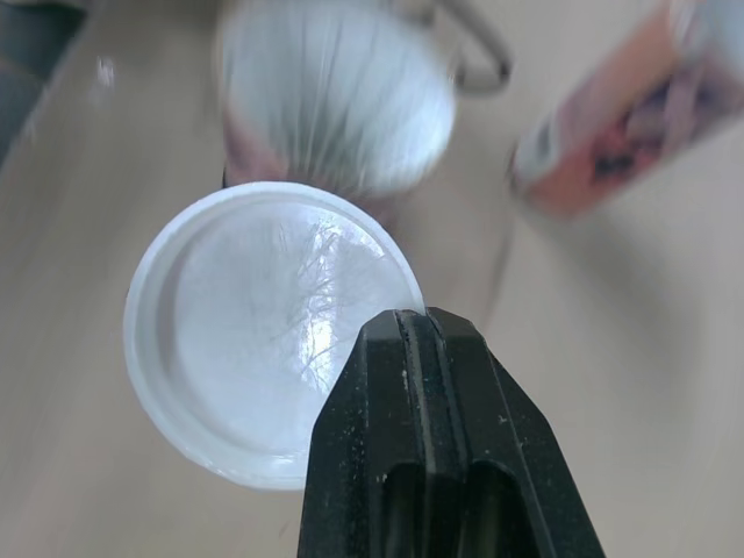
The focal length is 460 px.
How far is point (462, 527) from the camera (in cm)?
5.9
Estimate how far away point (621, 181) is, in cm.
25.7
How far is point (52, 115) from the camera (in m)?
0.229
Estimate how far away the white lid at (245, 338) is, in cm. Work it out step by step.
True size ≈ 6.6 cm
Endpoints: (173, 443), (341, 199)
Size in the image = √((341 - 173)² + (443 - 199)²) = 296 px
Distance from the camera = focal length · true size / size in the image = 460 · 6.6 / 296 = 10.3 cm
